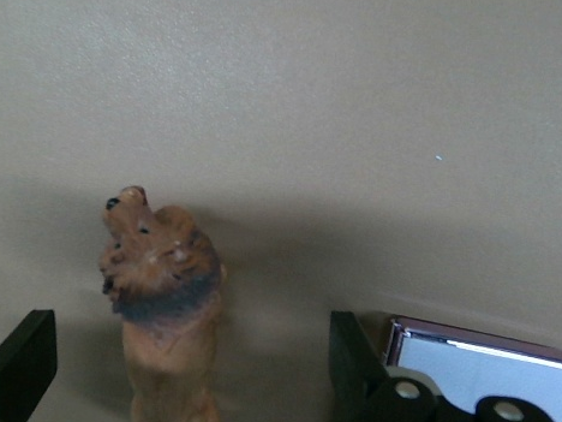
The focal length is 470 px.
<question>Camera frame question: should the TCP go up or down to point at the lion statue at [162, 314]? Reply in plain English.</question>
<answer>Looks like up.</answer>
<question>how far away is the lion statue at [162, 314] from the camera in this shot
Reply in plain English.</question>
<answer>Around 13.8 centimetres.</answer>
